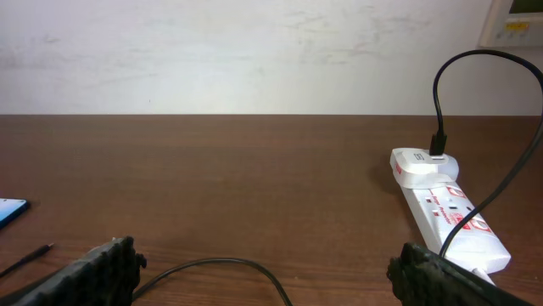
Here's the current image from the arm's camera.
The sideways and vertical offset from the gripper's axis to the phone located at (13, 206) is 347 mm left and 150 mm down.
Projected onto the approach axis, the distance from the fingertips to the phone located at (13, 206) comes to 231 mm.
